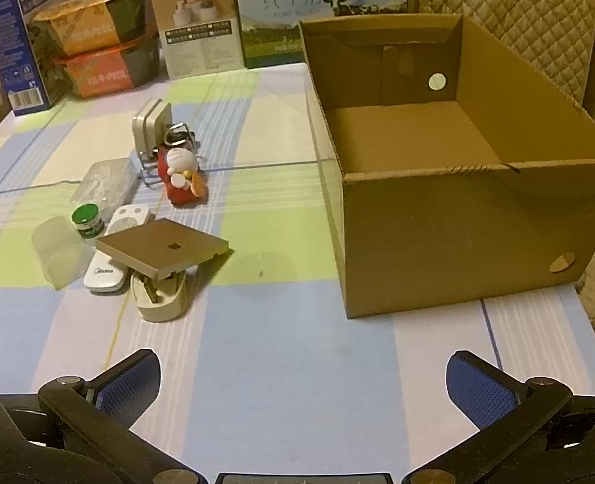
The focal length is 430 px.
distance from camera to point (x=309, y=320): 33.6 cm
farther from viewpoint point (x=423, y=141) vs the quilted chair @ (x=503, y=12): the quilted chair @ (x=503, y=12)
point (x=343, y=412) or point (x=88, y=345) farther away: point (x=88, y=345)
depth at point (x=374, y=203): 25.6 cm
